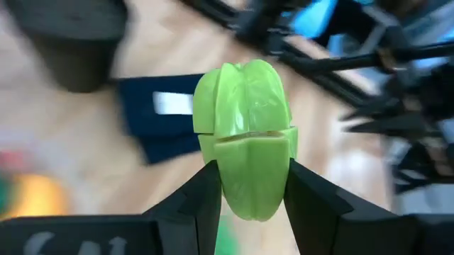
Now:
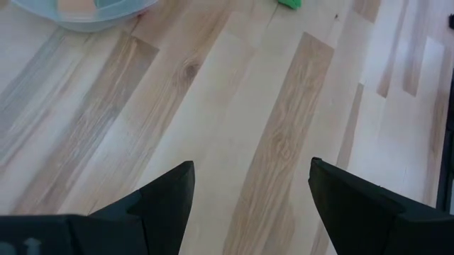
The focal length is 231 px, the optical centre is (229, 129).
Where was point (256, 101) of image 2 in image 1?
out of view
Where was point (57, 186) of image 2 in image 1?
out of view
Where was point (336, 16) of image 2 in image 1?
out of view
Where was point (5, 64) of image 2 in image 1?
out of view
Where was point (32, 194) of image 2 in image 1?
out of view
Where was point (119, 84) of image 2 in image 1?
out of view
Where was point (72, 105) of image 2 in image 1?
out of view
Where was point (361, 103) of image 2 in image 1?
out of view
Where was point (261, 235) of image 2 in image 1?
out of view
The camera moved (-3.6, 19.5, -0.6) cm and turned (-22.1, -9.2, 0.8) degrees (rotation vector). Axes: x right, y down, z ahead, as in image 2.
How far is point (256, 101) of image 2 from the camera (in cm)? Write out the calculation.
In image 1: out of view, so can't triangulate
Depth by eye ≈ 24.5 cm
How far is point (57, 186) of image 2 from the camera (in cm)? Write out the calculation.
In image 1: out of view, so can't triangulate
Depth by eye ≈ 18.5 cm
